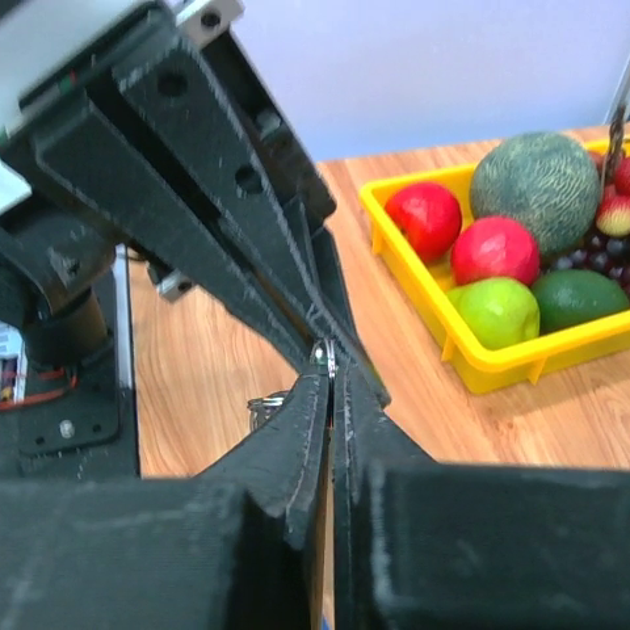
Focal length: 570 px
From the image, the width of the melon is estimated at 0.11 m.
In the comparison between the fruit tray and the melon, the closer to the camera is the fruit tray.
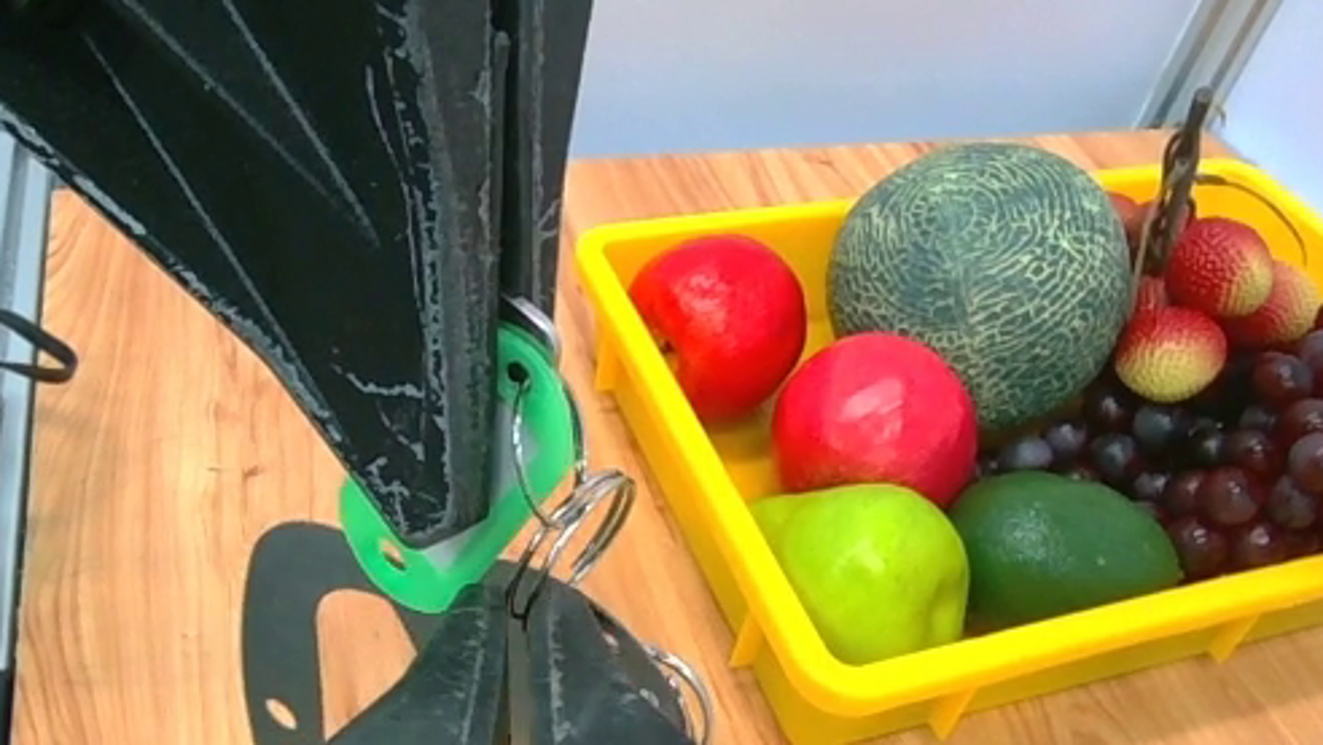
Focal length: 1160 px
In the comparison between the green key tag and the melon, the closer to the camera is the green key tag.
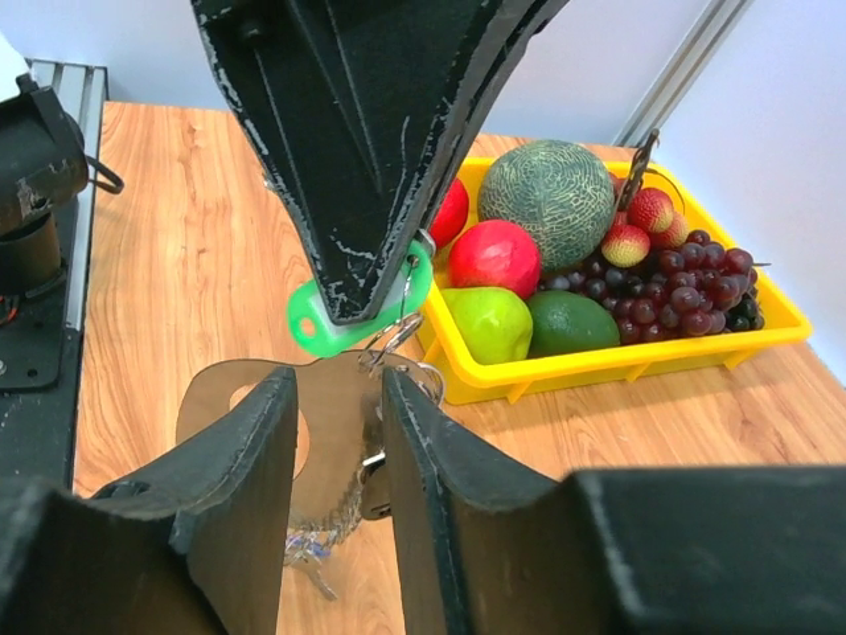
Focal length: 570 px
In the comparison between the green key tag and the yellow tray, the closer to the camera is the green key tag.
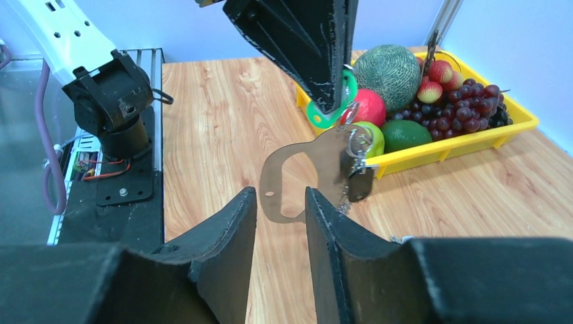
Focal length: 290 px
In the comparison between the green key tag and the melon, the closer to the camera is the green key tag.
